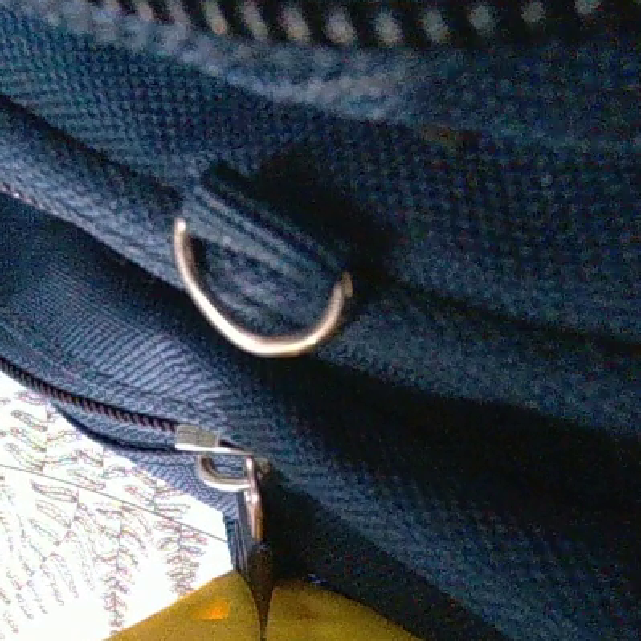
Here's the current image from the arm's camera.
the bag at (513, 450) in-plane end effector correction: 3cm to the right, then 4cm up
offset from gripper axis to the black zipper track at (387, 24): 1cm to the right, then 8cm up
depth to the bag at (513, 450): 7cm
